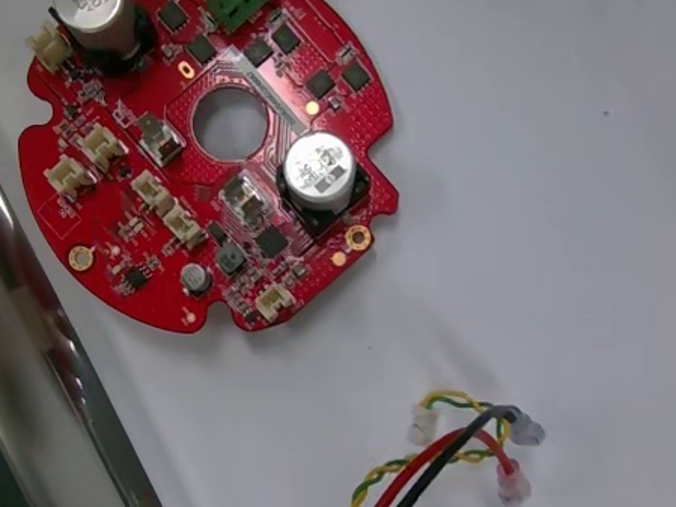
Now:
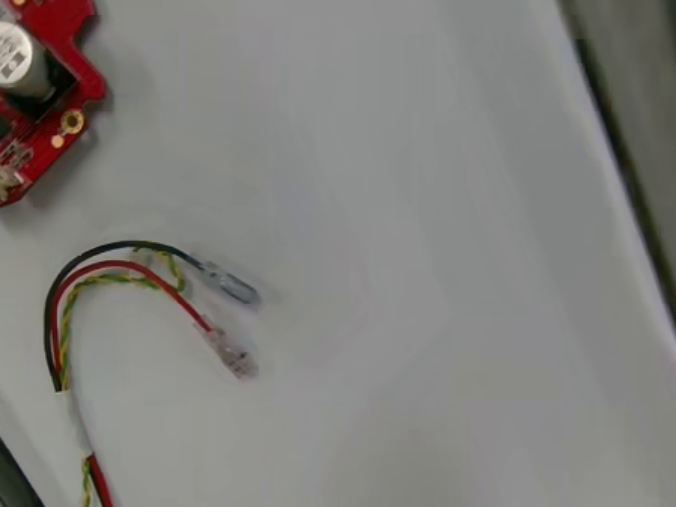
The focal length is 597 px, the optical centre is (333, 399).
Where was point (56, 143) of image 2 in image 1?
[338, 261]
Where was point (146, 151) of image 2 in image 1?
[431, 270]
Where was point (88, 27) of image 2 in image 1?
[381, 139]
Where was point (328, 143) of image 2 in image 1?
[648, 269]
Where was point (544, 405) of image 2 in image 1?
out of view
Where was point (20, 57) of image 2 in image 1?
[339, 171]
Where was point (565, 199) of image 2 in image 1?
out of view
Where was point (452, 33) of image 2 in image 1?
out of view
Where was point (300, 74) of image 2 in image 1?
[622, 194]
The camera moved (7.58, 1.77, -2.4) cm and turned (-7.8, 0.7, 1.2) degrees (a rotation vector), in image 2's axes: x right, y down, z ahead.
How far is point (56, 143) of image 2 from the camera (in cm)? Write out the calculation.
Match in image 1: (338, 261)
Lens distortion: small
Corrected for the turn = (338, 261) rotated by (7.8, -0.7, -1.2) degrees = (327, 172)
Parallax in x = 327 - 56 = 271 px
Pixels from centre = 327 - 333 = -6 px
Depth = (focal length · move right - pixels from centre · move ahead) / parallax = (597 · 7.58 - (-6) · (-2.4)) / 271 = (4525.26 - 14.4) / 271 = 4510.86 / 271 = 16.6 cm
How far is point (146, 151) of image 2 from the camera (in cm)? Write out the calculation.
Match in image 1: (431, 270)
Lens distortion: small
Corrected for the turn = (431, 270) rotated by (7.8, -0.7, -1.2) degrees = (424, 180)
Parallax in x = 424 - 146 = 278 px
Pixels from centre = 424 - 333 = 91 px
Depth = (focal length · move right - pixels from centre · move ahead) / parallax = (597 · 7.58 - 91 · (-2.4)) / 278 = (4525.26 - (-218.4)) / 278 = 4743.66 / 278 = 17.1 cm
